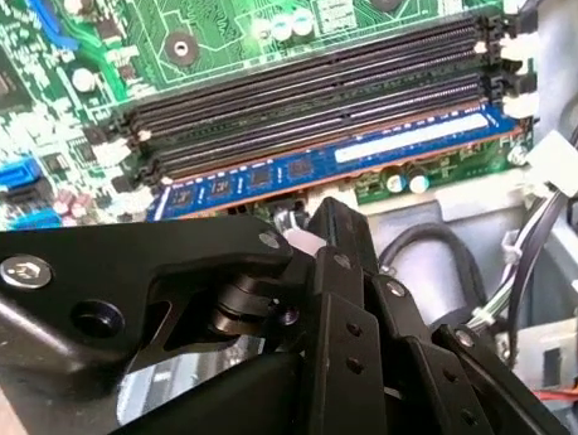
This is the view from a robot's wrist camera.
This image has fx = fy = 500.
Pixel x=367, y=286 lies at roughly 5 inches from the camera.
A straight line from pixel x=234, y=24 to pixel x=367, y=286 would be 4 inches long.
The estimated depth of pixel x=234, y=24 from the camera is 7 inches.
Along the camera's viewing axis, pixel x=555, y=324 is 8 inches out.
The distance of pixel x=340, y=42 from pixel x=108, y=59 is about 3 inches.
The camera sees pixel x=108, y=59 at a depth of 7 inches.
